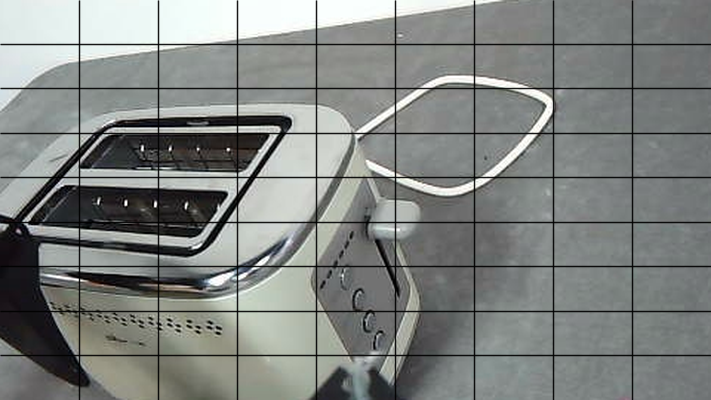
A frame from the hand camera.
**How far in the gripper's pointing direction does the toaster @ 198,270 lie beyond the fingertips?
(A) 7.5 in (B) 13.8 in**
(A)

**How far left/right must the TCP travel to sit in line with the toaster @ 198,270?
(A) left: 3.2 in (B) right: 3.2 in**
(A)

